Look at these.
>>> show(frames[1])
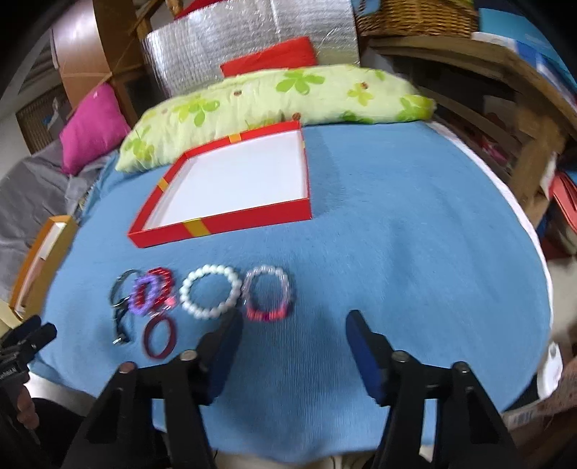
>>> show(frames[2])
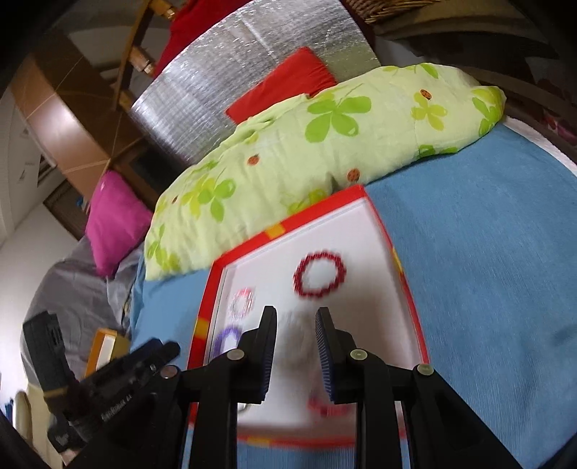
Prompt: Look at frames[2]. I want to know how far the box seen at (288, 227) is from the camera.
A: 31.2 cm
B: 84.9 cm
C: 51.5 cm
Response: A: 31.2 cm

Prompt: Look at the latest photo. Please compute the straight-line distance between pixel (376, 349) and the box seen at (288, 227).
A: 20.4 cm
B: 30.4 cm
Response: A: 20.4 cm

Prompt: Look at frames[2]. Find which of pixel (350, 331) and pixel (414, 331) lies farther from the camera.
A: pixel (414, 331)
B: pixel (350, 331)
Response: B: pixel (350, 331)

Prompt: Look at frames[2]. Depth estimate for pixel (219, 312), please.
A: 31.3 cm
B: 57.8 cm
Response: A: 31.3 cm

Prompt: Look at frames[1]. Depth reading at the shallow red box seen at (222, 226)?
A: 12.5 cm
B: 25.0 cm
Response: B: 25.0 cm

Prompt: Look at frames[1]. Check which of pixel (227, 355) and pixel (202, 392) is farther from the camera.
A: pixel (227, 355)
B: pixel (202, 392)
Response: A: pixel (227, 355)

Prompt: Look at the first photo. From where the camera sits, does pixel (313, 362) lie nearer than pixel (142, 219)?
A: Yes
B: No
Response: A: Yes

